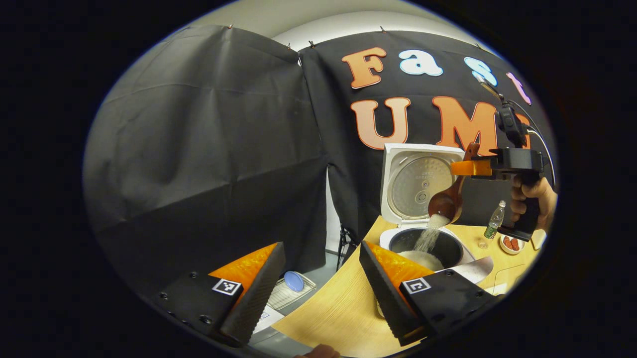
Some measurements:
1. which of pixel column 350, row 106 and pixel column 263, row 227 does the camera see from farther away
Pixel column 350, row 106.
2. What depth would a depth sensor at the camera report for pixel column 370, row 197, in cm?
96.9 centimetres.
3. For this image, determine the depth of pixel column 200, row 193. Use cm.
39.3 centimetres.
